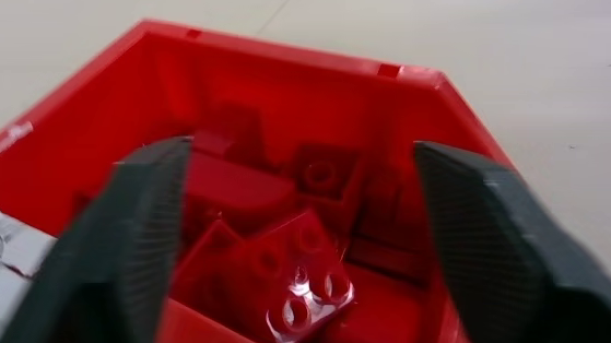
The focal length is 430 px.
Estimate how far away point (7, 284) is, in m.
0.122
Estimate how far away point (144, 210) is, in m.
0.069
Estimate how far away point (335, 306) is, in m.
0.142
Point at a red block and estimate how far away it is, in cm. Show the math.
Position in the image: (286, 283)
Edges: (232, 314), (337, 255)
Size in pixels = sqrt((337 - 232)^2 + (314 - 255)^2) = 120 px
True size ≈ 4.1 cm
Depth = focal length * true size / size in pixels = 430 * 4.1 / 120 = 14.7 cm
